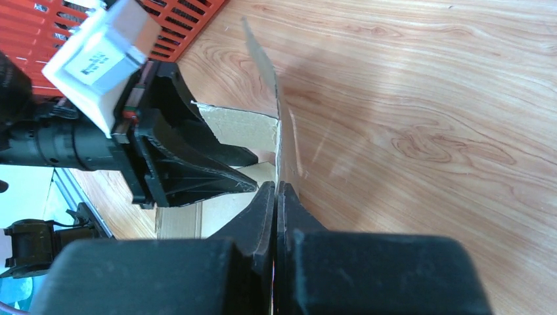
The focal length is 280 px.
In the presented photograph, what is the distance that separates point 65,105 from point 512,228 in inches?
12.69

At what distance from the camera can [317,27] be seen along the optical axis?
28.6 cm

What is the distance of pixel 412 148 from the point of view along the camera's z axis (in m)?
0.228

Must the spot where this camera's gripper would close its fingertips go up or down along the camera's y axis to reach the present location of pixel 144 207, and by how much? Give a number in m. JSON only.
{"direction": "down", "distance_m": 0.026}

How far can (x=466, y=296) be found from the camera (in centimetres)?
3.0

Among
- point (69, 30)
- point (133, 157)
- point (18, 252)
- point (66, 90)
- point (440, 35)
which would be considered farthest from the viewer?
point (18, 252)

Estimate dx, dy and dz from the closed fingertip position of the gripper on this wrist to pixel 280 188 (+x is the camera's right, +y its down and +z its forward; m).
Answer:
(0.008, -0.003, -0.019)

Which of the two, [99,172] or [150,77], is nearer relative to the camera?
[150,77]

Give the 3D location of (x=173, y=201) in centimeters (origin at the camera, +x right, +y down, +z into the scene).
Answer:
(-8.8, 3.9, 24.2)

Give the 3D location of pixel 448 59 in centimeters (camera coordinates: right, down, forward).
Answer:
(13.3, -7.5, 21.6)

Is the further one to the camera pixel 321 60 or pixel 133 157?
pixel 321 60

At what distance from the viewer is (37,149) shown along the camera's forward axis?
7.80 inches

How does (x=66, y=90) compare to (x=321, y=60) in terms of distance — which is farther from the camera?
(x=321, y=60)

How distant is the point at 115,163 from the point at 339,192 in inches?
7.46

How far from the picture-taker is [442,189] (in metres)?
0.214

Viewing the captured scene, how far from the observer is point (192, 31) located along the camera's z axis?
15.01 inches

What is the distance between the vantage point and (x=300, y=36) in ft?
0.978

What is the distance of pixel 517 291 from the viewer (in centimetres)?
18.6

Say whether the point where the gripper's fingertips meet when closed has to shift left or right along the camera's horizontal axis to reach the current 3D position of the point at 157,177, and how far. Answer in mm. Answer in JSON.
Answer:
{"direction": "left", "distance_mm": 81}

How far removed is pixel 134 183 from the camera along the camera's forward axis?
0.694 ft

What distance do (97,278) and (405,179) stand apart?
23.6 centimetres

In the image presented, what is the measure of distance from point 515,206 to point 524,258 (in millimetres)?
34

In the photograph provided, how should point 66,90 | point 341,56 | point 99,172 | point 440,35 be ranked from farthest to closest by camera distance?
1. point 99,172
2. point 341,56
3. point 440,35
4. point 66,90

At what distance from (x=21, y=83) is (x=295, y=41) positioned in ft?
0.767

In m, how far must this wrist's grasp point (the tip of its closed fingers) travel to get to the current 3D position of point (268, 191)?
0.025

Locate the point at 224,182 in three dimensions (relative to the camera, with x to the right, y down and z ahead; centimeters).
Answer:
(-4.4, 2.3, 24.6)

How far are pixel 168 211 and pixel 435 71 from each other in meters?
0.350
